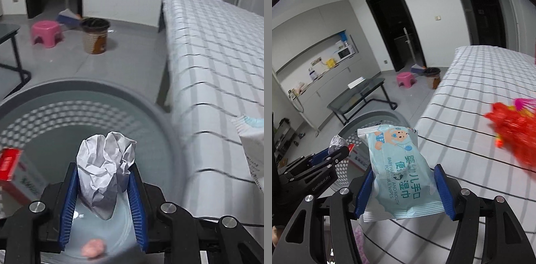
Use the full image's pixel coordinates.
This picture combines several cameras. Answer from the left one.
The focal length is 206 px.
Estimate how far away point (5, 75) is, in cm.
154.5
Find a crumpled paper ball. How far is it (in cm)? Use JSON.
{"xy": [106, 169], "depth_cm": 10.5}
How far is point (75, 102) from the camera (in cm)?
32.5
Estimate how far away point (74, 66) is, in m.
1.634
